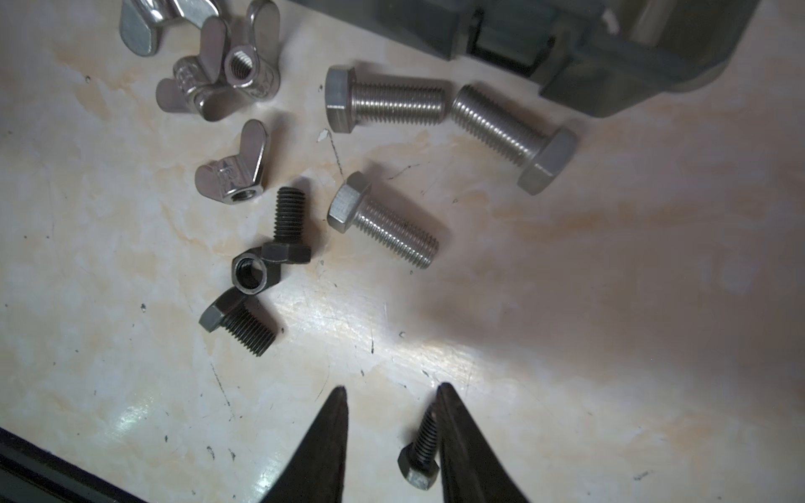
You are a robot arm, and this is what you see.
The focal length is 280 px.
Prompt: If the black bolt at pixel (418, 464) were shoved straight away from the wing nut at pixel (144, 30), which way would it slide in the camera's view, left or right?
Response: Right

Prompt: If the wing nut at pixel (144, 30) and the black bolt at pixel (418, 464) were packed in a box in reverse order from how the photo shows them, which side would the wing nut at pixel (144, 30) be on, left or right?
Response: Right

